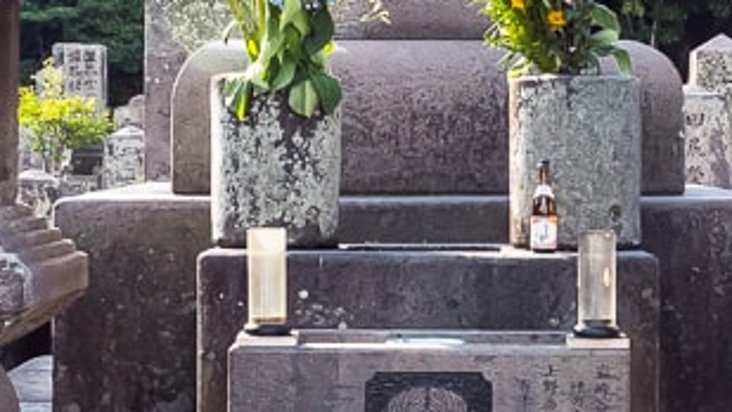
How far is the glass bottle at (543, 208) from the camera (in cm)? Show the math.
Edges: (544, 161), (543, 254)
True size ~ 24.8 cm
Size in the image = sqrt((544 - 543)**2 + (254 - 161)**2) = 93 px
Focal length ~ 1710 px
Distance from the camera = focal length * true size / size in the image = 1710 * 24.8 / 93 = 456.0 cm
